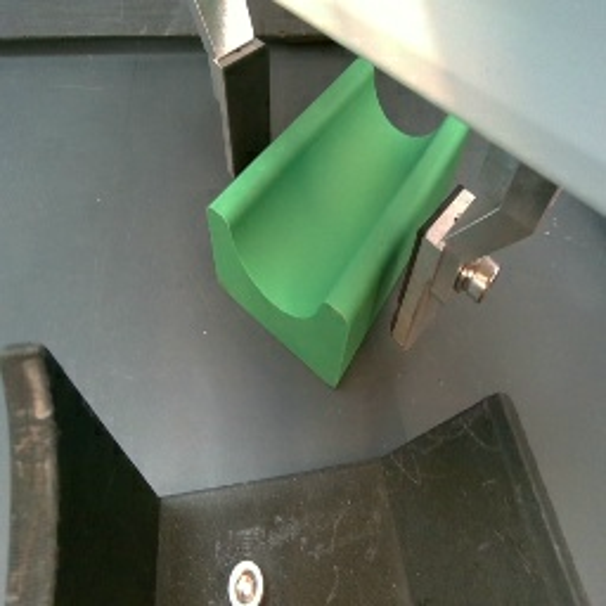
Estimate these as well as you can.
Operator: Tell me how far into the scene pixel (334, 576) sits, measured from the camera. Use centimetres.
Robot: 10.5 centimetres
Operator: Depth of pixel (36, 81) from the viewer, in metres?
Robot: 0.215 metres
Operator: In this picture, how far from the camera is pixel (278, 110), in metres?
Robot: 0.214 metres
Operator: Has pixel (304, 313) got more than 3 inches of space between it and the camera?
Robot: yes
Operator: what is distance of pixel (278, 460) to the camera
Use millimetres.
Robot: 126 millimetres
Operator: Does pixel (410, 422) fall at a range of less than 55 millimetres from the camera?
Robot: no
